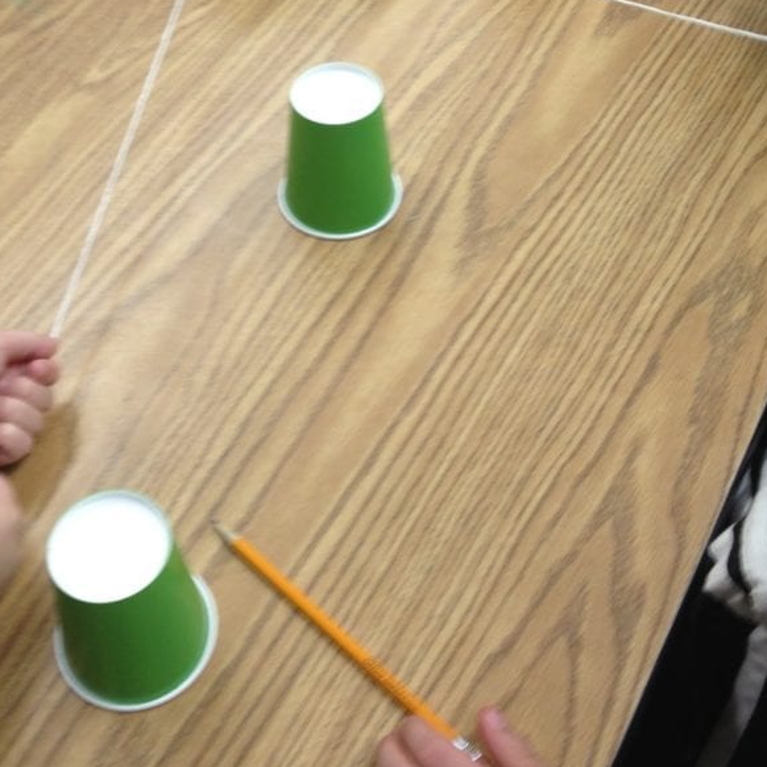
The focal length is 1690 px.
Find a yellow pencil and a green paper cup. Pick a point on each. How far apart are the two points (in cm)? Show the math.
Yellow pencil: pixel (340, 638), depth: about 81.0 cm
Green paper cup: pixel (127, 604), depth: about 77.5 cm
Offset across the image: about 10.2 cm
Depth offset = 81.0 - 77.5 = 3.5 cm
Distance = sqrt(offset across the image^2 + depth offset^2) = sqrt(10.2^2 + 3.5^2) = 10.8 cm
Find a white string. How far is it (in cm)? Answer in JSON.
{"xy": [139, 113], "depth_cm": 105.1}
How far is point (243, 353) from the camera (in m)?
0.92
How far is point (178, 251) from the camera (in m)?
0.97
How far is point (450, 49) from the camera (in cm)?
107.3
